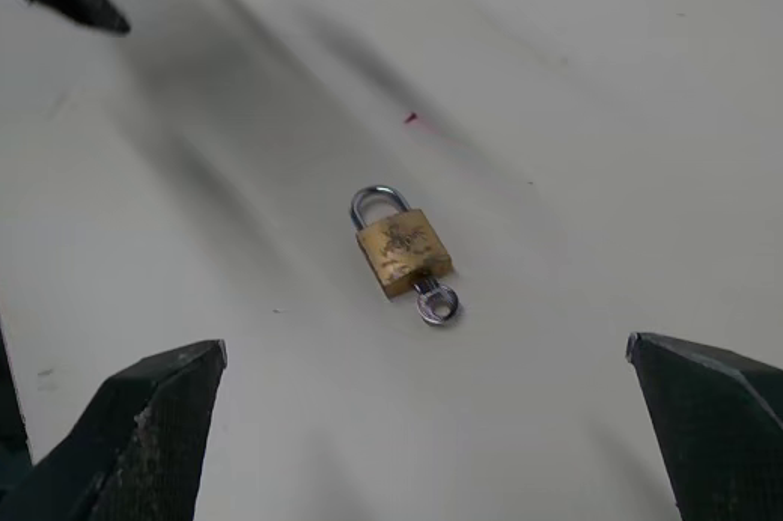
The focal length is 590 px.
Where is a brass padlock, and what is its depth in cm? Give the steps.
Location: (399, 243)
Edge pixels: (375, 271), (437, 238)
Span in pixels = sqrt((437 - 375)^2 + (271 - 238)^2) = 70 px
True span ≈ 2.2 cm
Distance from the camera = focal length * true span / span in pixels = 590 * 2.2 / 70 = 18.5 cm
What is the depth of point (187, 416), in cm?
8.4
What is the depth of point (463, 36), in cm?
24.5
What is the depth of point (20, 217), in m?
0.212
